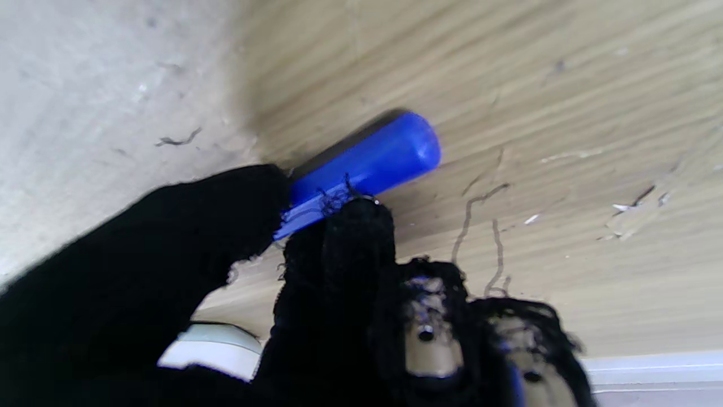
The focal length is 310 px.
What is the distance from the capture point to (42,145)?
3.41 inches

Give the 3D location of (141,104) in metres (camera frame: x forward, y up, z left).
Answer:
(0.074, 0.027, 0.051)

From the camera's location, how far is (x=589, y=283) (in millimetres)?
159

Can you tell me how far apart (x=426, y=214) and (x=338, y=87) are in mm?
58

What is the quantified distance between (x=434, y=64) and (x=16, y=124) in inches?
4.27

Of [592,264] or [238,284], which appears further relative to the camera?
[238,284]

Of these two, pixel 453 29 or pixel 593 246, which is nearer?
pixel 453 29

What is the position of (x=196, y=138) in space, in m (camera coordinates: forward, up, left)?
(0.083, 0.021, 0.043)

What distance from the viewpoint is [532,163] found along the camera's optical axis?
0.281 ft

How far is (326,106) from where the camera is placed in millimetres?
73

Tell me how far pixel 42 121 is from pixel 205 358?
21.0 cm

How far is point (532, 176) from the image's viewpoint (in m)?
0.09

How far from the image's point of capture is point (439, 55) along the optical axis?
6.1 cm

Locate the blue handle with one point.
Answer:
(373, 160)

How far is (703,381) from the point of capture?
29.6 centimetres

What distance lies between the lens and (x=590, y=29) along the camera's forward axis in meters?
0.06

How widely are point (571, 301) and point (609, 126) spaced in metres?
0.15
